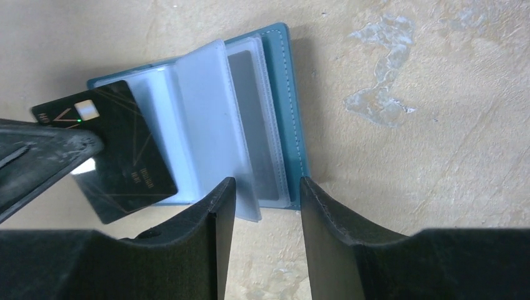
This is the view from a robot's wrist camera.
1. Which direction, left or right, would a camera pan that heads toward the dark credit card at (119, 157)?
Left.
2. Suppose the photo fades out column by column, beginning on the right. Is the dark credit card at (119, 157) gone before the middle of the picture?
No.
